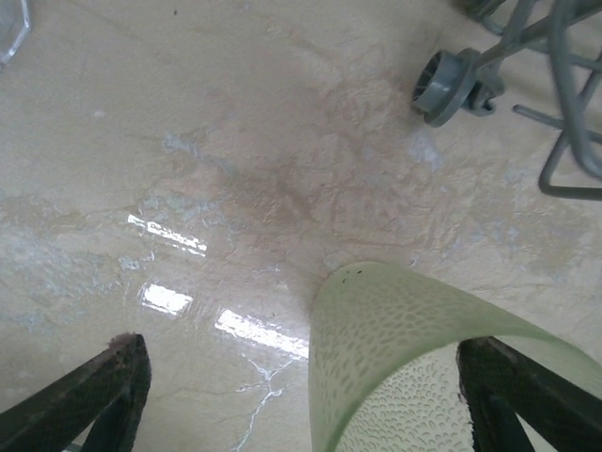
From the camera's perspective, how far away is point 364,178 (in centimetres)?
18.2

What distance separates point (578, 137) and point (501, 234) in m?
0.107

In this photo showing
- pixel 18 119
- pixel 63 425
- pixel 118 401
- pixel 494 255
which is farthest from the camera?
pixel 494 255

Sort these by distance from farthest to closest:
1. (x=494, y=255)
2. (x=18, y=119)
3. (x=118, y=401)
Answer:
(x=494, y=255), (x=18, y=119), (x=118, y=401)

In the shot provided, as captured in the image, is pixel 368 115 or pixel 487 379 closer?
pixel 487 379

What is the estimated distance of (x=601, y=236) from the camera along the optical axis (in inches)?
7.89

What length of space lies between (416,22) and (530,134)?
0.270ft

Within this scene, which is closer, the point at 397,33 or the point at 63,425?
the point at 63,425

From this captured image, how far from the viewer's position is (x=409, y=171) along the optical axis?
0.602ft

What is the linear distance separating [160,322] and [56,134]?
0.337 feet

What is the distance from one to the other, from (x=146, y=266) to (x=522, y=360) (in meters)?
0.160

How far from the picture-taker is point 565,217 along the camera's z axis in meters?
0.197

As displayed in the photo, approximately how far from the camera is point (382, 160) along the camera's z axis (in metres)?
0.182

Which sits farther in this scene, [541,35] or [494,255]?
[494,255]

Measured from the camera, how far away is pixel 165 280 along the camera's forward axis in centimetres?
18.2

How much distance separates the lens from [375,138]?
7.09 inches

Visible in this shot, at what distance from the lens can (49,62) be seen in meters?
0.167

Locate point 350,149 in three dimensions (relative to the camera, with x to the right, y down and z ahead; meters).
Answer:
(0.026, -0.036, 0.180)

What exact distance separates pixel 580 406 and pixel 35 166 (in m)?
0.212

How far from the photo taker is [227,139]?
6.89 inches

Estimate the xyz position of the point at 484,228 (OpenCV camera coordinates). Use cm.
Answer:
(9.8, 0.2, 19.1)

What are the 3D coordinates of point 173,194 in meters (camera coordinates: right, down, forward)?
(-0.060, -0.014, 0.177)
